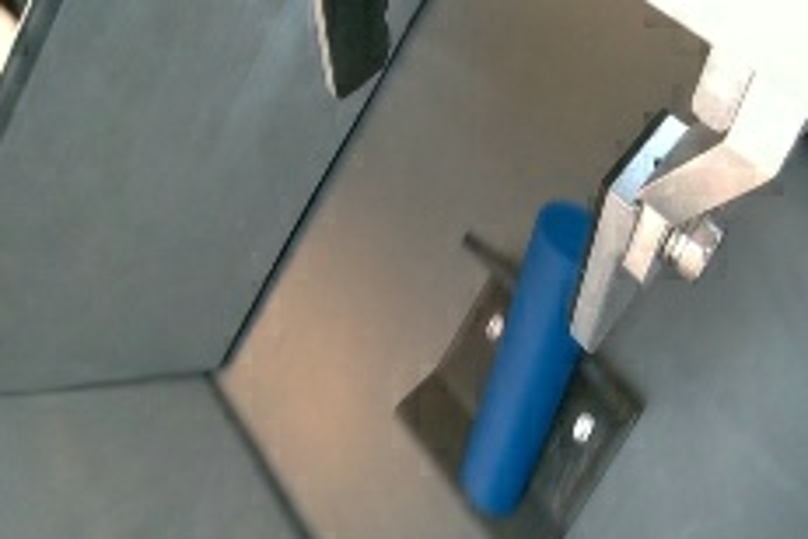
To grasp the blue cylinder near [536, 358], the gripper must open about 3.5 centimetres.
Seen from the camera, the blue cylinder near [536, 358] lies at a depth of 27.1 centimetres.
